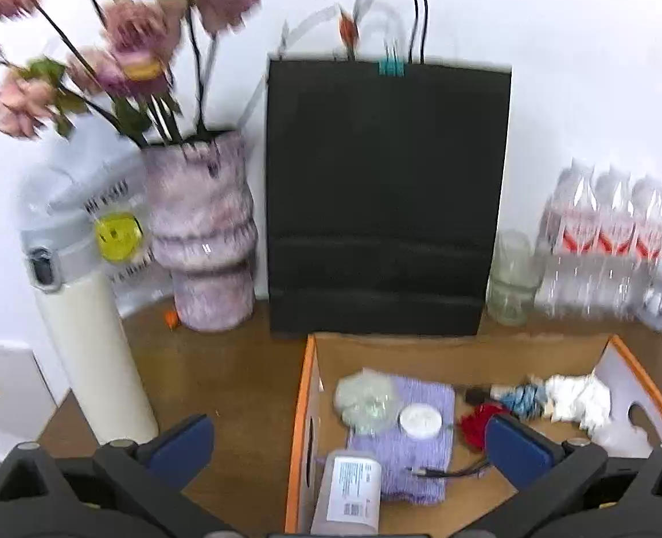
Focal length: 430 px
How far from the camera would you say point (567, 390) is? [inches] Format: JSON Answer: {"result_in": 15.1}
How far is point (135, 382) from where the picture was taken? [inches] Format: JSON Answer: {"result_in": 13.2}
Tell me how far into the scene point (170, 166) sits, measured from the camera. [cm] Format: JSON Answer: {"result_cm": 42.7}
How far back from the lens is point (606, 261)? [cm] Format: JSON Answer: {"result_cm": 51.0}
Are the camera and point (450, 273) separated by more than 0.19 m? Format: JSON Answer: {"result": true}
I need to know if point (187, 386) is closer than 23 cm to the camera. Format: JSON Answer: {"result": false}
